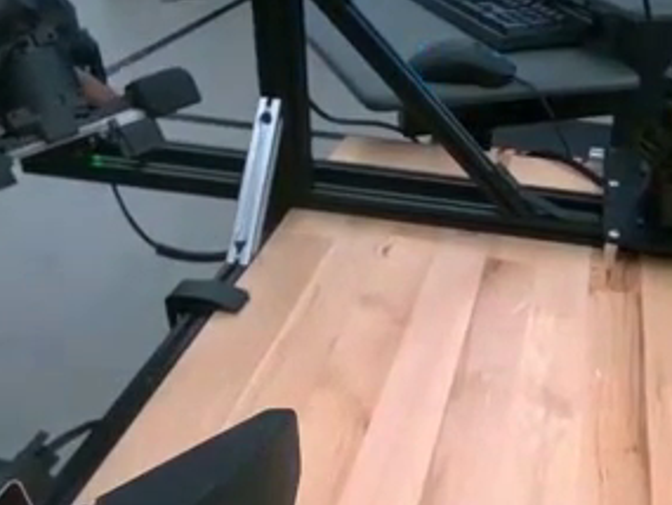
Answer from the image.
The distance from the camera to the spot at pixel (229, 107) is 3.185 m.
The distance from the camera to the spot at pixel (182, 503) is 0.078 m.
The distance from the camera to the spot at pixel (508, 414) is 0.508 m.
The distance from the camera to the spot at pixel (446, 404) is 0.518 m.
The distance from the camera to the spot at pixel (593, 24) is 0.969 m.
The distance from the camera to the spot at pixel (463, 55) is 0.868 m.
